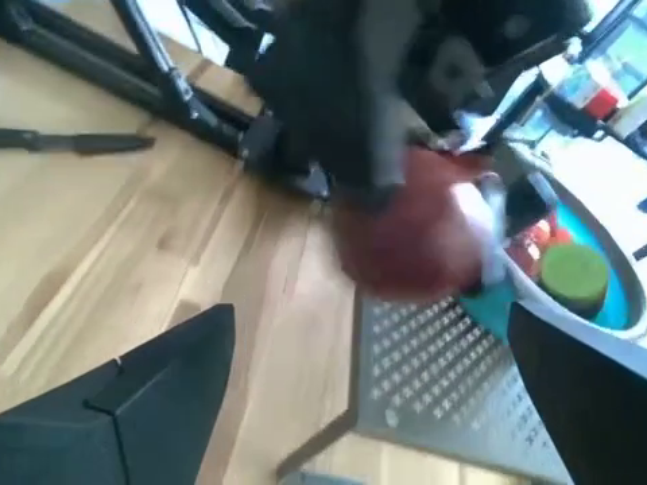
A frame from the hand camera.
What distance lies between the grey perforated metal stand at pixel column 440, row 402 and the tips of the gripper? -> 21.3 cm.
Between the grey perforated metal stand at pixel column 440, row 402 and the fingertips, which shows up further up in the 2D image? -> The fingertips.
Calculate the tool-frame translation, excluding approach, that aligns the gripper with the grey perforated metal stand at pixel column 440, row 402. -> Right 5.7 cm and down 14.8 cm.
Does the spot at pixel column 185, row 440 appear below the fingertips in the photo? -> Yes.
